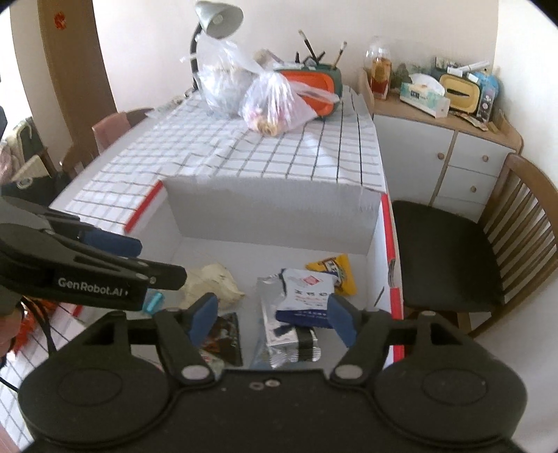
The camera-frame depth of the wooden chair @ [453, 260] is 68.2 centimetres.
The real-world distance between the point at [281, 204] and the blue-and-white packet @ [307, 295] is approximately 11.5 centimetres.
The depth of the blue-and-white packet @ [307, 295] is 24.9 centimetres.
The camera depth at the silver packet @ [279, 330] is 22.9 centimetres.
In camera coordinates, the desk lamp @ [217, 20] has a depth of 57.0 centimetres.
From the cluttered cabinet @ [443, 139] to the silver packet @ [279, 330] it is 79.3 centimetres.
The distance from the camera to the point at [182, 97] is 90.9 centimetres.
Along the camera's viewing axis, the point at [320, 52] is 81.6 centimetres out.
